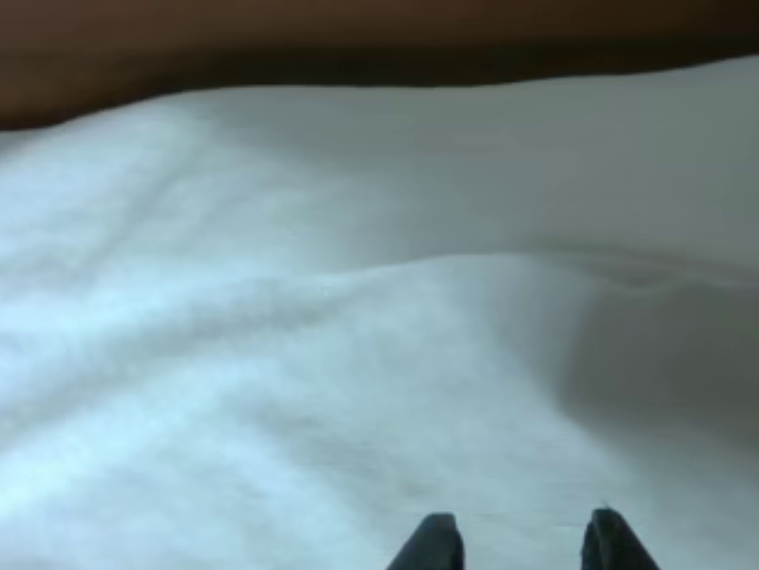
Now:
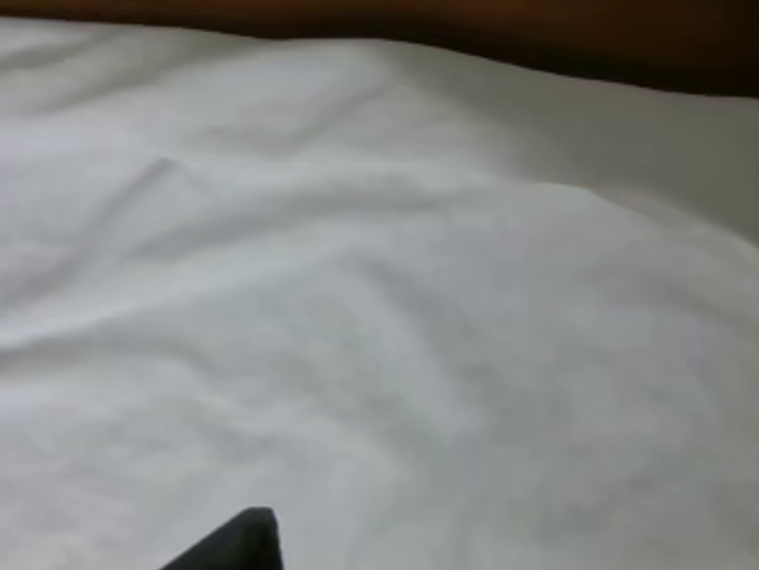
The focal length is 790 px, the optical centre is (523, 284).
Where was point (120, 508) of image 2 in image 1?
out of view
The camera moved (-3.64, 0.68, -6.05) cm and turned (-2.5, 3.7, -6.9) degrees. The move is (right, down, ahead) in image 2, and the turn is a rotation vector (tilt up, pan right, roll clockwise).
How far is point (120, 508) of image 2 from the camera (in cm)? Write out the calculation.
In image 1: out of view, so can't triangulate
Estimated depth ≈ 21.5 cm
